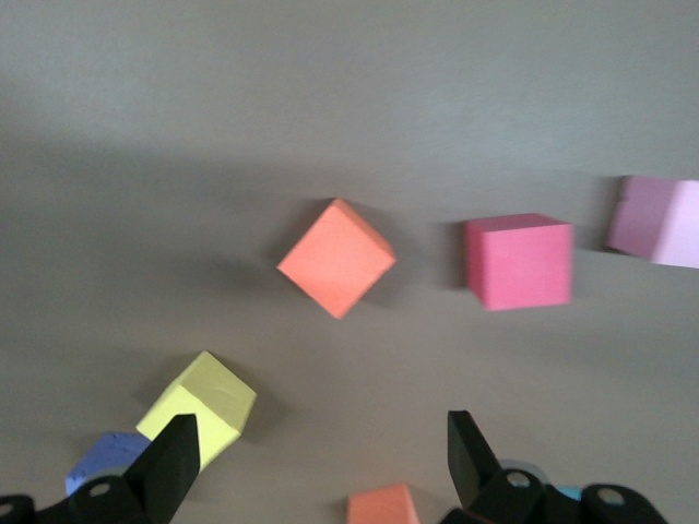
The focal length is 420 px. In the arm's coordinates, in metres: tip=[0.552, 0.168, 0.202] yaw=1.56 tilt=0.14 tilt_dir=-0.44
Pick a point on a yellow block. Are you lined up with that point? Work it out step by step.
Yellow block: pixel (208, 392)
Where the gripper would land: (346, 298)
Error right in the picture ≈ -0.117 m
Error up in the picture ≈ -0.088 m
Picture right, in the arm's axes = (cos(yaw), sin(yaw)) = (cos(1.56), sin(1.56)) = (0.011, 1.000)
Picture up, in the arm's axes = (-sin(yaw), cos(yaw)) = (-1.000, 0.011)
Move = error right × picture right + error up × picture up = -0.117 × (0.011, 1.000) + (-0.088) × (-1.000, 0.011) = (0.087, -0.118) m
Goal = tip + move = (0.552, 0.168) + (0.087, -0.118) = (0.639, 0.050) m
Distance to move = √(0.087² + (-0.118)²) = 0.147 m
Lined up (within 0.02 m)? 0.147 ≥ 0.02, so no
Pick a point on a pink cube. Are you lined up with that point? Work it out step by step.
Pink cube: pixel (518, 253)
Where the gripper would land: (346, 298)
Error right in the picture ≈ 0.121 m
Error up in the picture ≈ 0.030 m
Picture right, in the arm's axes = (cos(yaw), sin(yaw)) = (cos(1.56), sin(1.56)) = (0.011, 1.000)
Picture up, in the arm's axes = (-sin(yaw), cos(yaw)) = (-1.000, 0.011)
Move = error right × picture right + error up × picture up = 0.121 × (0.011, 1.000) + 0.030 × (-1.000, 0.011) = (-0.029, 0.121) m
Goal = tip + move = (0.552, 0.168) + (-0.029, 0.121) = (0.523, 0.289) m
Distance to move = √((-0.029)² + 0.121²) = 0.124 m
Lined up (within 0.02 m)? 0.124 ≥ 0.02, so no
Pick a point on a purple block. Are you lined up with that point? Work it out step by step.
Purple block: pixel (656, 218)
Where the gripper would land: (346, 298)
Error right in the picture ≈ 0.224 m
Error up in the picture ≈ 0.051 m
Picture right, in the arm's axes = (cos(yaw), sin(yaw)) = (cos(1.56), sin(1.56)) = (0.011, 1.000)
Picture up, in the arm's axes = (-sin(yaw), cos(yaw)) = (-1.000, 0.011)
Move = error right × picture right + error up × picture up = 0.224 × (0.011, 1.000) + 0.051 × (-1.000, 0.011) = (-0.049, 0.225) m
Goal = tip + move = (0.552, 0.168) + (-0.049, 0.225) = (0.503, 0.393) m
Distance to move = √((-0.049)² + 0.225²) = 0.230 m
Lined up (within 0.02 m)? 0.230 ≥ 0.02, so no
